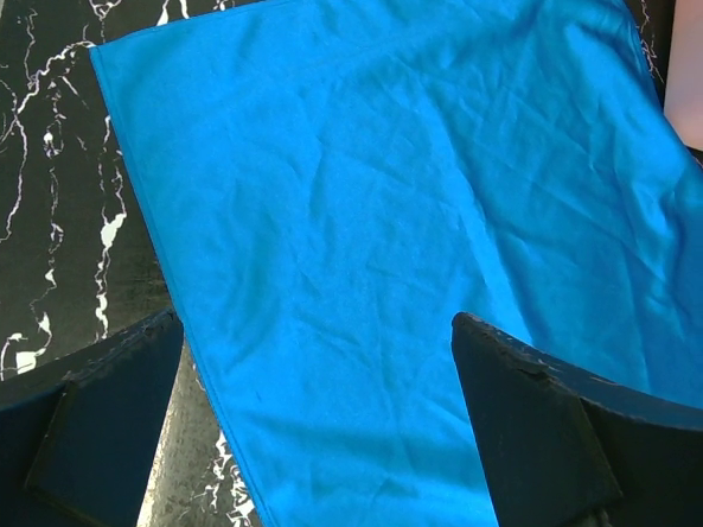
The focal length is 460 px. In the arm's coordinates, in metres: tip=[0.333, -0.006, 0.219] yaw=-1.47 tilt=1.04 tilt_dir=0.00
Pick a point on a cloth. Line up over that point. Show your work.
Cloth: at (366, 160)
Going straight down, the gripper lands at: (275, 333)
Gap right in the image ≈ 0.072 m
Gap up in the image ≈ 0.142 m
Image right, in the arm's axes = (cos(yaw), sin(yaw)) = (cos(-1.47), sin(-1.47)) = (0.101, -0.995)
Image up, in the arm's axes = (-sin(yaw), cos(yaw)) = (0.995, 0.101)
Move = gap right × image right + gap up × image up = 0.072 × (0.101, -0.995) + 0.142 × (0.995, 0.101) = (0.149, -0.057) m
Target = tip + move = (0.333, -0.006) + (0.149, -0.057) = (0.482, -0.063) m
Distance to move = √(0.149² + (-0.057)²) = 0.160 m
Lined up to begin with (within 0.02 m)? 0.160 ≥ 0.02, so no
